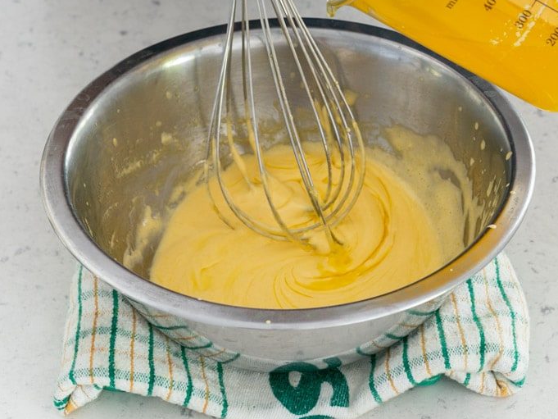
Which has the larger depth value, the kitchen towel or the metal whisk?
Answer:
metal whisk
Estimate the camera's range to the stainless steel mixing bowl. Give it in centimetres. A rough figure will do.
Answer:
82
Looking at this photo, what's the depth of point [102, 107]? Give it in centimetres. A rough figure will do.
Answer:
77
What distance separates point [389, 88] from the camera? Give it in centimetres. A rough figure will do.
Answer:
82
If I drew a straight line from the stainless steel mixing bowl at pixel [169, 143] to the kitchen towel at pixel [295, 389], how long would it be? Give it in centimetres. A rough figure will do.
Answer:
17
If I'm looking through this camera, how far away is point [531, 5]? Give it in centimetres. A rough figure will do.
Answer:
69
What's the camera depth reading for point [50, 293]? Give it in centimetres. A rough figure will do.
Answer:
76
